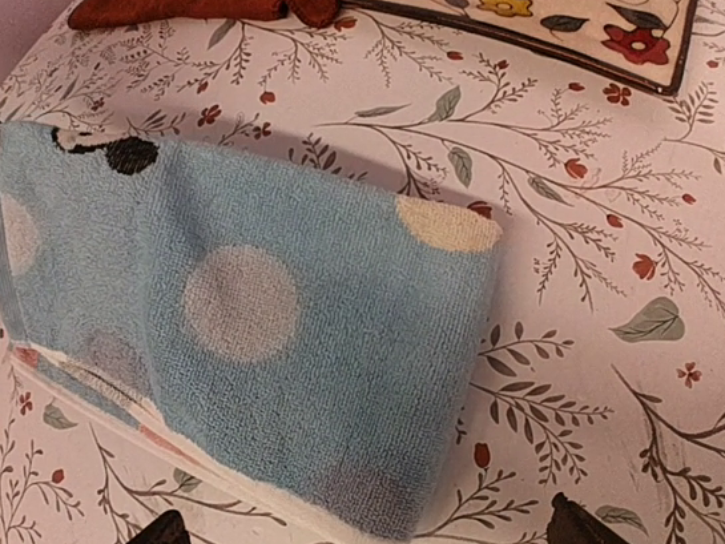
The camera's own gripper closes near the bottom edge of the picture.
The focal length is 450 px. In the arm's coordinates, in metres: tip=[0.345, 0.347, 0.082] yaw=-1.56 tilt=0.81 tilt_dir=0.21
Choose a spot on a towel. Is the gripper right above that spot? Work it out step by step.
Towel: at (274, 317)
Where the gripper would land: (403, 510)
Error right in the picture ~ -0.045 m
Error up in the picture ~ 0.071 m
Picture right, in the arm's axes = (cos(yaw), sin(yaw)) = (cos(-1.56), sin(-1.56)) = (0.011, -1.000)
Picture up, in the arm's axes = (-sin(yaw), cos(yaw)) = (1.000, 0.011)
Move = error right * picture right + error up * picture up = -0.045 * (0.011, -1.000) + 0.071 * (1.000, 0.011) = (0.071, 0.046) m
New position = tip + move = (0.345, 0.347) + (0.071, 0.046) = (0.416, 0.393) m
Length of the move = sqrt(0.071**2 + 0.046**2) = 0.085 m
Lined up (within 0.02 m)? 0.085 >= 0.02, so no
